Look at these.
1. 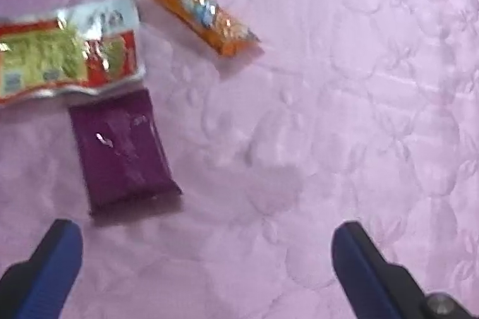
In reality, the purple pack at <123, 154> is 5.1 cm wide.
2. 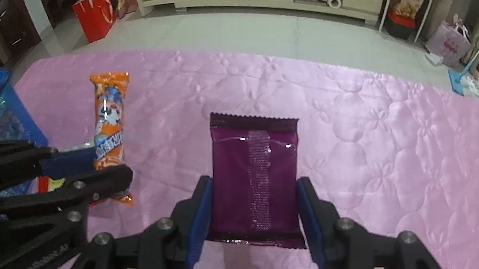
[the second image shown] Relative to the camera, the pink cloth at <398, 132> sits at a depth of 22.3 cm.
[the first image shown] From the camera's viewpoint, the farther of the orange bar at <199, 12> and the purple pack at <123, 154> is the orange bar.
